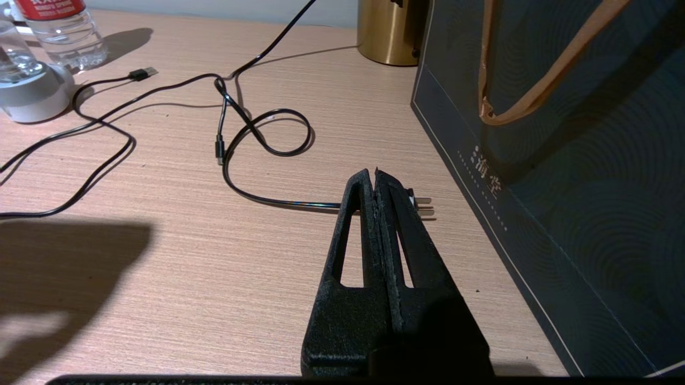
What's the depth of point 109,322 in this frame (centimeters)? 22.5 centimeters
Has point 434,103 got more than 57 centimeters of space between it and the camera? Reply YES or NO. NO
Point 608,310 to point 306,191, how far (centimeters)? 22.8 centimeters
Which one is deeper in the image, point 306,191 or point 596,326? point 306,191
Which of the two, point 608,310 or point 79,64, is further from the camera? point 79,64
